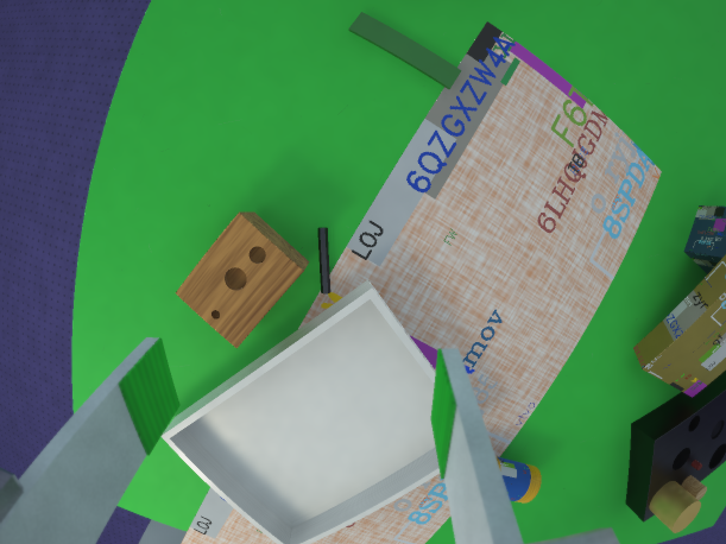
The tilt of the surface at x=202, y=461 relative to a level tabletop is 89°.
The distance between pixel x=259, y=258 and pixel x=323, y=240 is 5.8 cm.
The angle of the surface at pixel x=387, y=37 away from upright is 90°.
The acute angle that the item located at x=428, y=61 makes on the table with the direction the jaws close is 30°.
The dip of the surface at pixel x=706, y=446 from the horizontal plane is 0°.
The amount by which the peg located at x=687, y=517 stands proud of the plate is 5.2 cm.
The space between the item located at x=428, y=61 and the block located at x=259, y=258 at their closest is 17.4 cm.
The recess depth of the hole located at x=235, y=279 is 0.7 cm.
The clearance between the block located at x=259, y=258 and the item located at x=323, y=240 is 0.8 cm.
